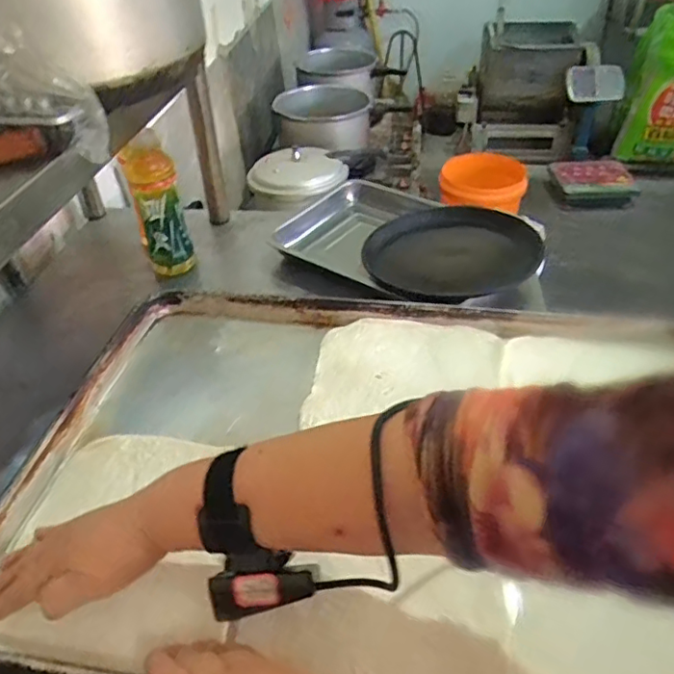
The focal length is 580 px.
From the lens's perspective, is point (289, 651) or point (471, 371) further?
point (471, 371)

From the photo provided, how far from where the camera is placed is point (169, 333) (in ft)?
2.142

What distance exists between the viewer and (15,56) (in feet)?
1.687

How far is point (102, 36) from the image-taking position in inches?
22.57

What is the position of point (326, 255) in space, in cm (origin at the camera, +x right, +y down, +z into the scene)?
(-1.7, -14.0, 100.4)

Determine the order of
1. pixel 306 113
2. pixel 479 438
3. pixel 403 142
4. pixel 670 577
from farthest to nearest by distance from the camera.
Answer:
pixel 403 142 → pixel 306 113 → pixel 479 438 → pixel 670 577

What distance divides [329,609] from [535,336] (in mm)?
352

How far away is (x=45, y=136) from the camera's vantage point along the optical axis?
1.774 feet

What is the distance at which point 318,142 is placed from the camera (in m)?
1.943

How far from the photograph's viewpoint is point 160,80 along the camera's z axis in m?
0.619

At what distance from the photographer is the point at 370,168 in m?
2.073

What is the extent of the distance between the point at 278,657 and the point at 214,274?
70.0cm

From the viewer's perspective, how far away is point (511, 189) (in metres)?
2.199

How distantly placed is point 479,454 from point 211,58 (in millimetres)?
1810

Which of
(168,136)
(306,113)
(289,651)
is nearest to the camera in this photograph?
(289,651)

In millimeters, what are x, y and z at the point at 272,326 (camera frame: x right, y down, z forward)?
(-74, -11, 662)

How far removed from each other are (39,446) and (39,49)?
0.361 meters

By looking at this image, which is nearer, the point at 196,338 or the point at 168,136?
the point at 196,338

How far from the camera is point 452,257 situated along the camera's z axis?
0.913 m

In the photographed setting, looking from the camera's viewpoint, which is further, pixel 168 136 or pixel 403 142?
pixel 403 142

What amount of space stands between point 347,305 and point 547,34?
2.423 metres

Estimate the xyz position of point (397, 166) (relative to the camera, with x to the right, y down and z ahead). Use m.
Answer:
(0.232, -0.660, 2.252)

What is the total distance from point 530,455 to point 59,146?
50.2cm
